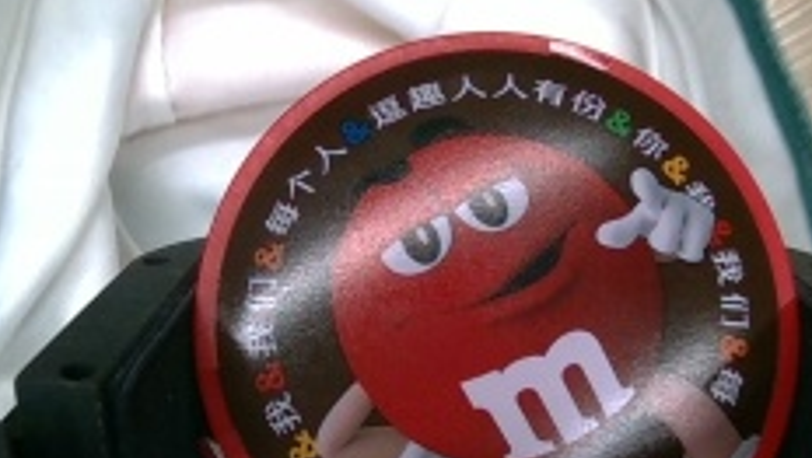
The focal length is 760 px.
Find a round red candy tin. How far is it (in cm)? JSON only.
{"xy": [495, 323], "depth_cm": 7.1}
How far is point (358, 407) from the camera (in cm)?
7.0
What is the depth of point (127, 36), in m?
0.233
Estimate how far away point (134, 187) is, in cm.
26.4
